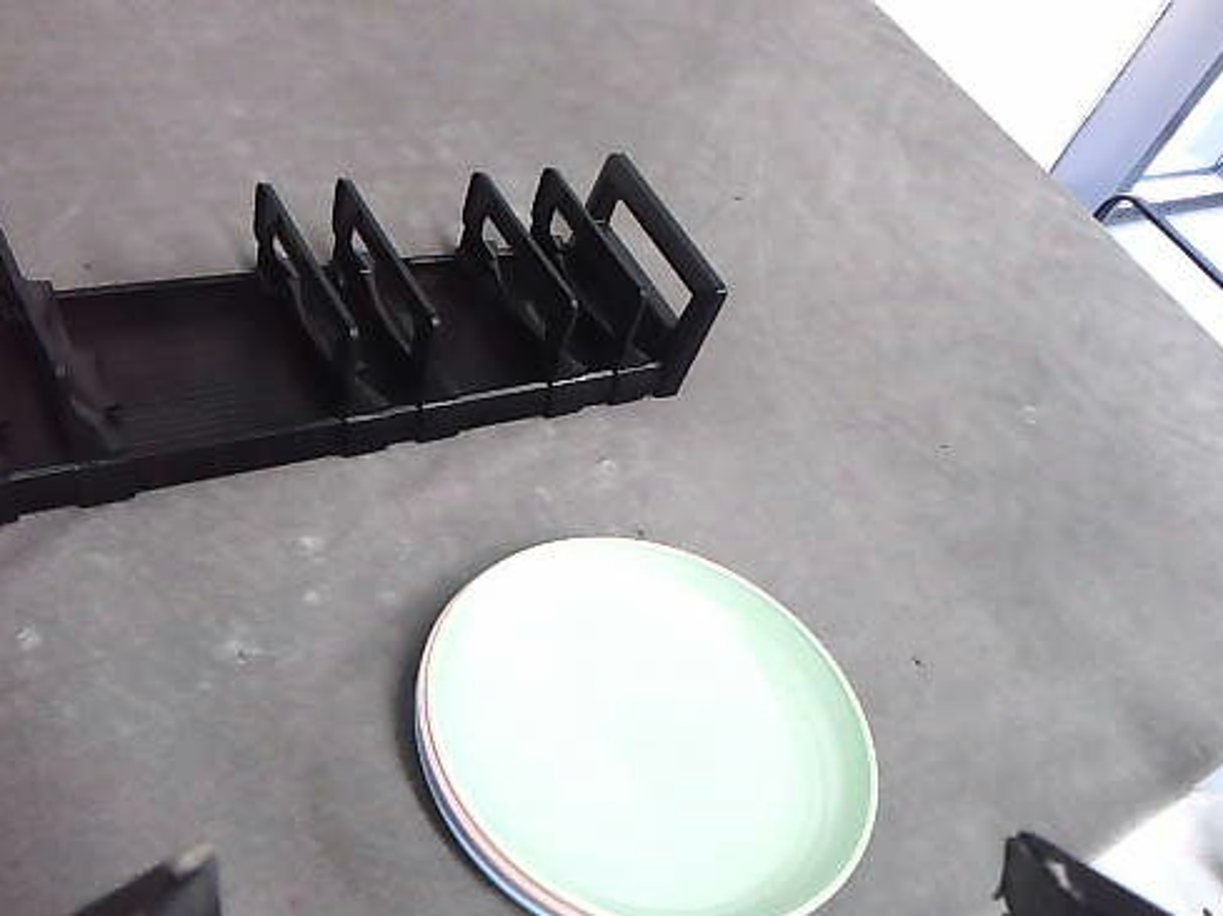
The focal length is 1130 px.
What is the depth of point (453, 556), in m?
0.55
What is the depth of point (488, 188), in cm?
60.2
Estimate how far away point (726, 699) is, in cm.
55.0
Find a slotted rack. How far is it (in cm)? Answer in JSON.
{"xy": [31, 399], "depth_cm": 50.6}
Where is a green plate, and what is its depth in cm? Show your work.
Position in the image: (654, 739)
Endpoints: (455, 596), (844, 879)
Size in the image = √((844 − 455)² + (879 − 596)²) = 481 px
Actual size ≈ 20.8 cm
Depth = focal length × actual size / size in the image = 1130 × 20.8 / 481 = 48.9 cm
